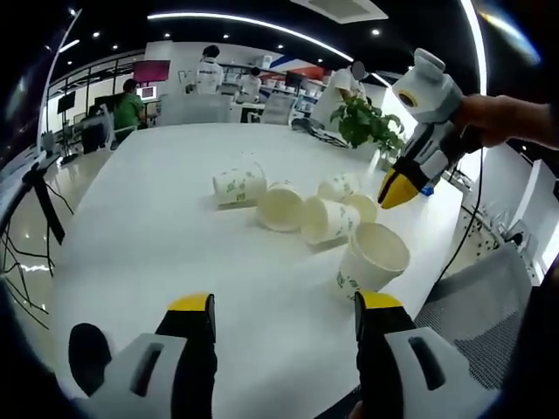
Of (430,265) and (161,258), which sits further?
(430,265)

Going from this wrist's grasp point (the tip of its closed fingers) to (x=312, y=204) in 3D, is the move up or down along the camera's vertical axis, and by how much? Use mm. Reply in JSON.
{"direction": "up", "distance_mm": 57}

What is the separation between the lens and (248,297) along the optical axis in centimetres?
19.5

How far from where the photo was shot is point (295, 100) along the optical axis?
7.480 ft

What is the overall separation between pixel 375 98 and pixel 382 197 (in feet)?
21.216

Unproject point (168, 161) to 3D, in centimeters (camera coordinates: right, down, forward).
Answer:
(-33.6, -13.7, 44.7)

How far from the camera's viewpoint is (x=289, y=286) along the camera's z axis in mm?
219

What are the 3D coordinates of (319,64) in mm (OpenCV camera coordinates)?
(1093, -4541, 4407)

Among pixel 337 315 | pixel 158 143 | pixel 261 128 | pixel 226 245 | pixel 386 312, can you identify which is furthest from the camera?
pixel 261 128

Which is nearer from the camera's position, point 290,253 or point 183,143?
point 290,253

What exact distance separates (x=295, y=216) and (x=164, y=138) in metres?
0.710

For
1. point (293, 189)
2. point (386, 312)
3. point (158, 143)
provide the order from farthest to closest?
point (158, 143) > point (293, 189) > point (386, 312)

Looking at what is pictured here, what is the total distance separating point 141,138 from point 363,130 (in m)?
1.033

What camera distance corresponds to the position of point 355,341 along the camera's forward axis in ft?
0.530

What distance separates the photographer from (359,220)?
0.297 meters

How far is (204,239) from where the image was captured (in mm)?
255

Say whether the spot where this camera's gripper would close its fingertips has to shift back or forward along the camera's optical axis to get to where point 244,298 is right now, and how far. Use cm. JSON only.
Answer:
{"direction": "forward", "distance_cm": 6.9}

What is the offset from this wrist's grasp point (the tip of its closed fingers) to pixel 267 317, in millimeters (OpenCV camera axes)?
(-16, 69, 55)

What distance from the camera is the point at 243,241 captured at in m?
0.268

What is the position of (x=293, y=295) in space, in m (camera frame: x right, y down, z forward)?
(0.012, 0.105, 0.209)

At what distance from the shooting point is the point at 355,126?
74.5 cm

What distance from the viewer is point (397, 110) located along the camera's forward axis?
430.7cm

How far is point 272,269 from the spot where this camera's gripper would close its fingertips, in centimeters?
11.7

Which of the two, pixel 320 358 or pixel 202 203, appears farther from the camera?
pixel 202 203

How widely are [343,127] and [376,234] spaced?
0.779 meters

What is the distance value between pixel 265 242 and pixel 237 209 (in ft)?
0.296

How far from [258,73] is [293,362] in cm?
447.6
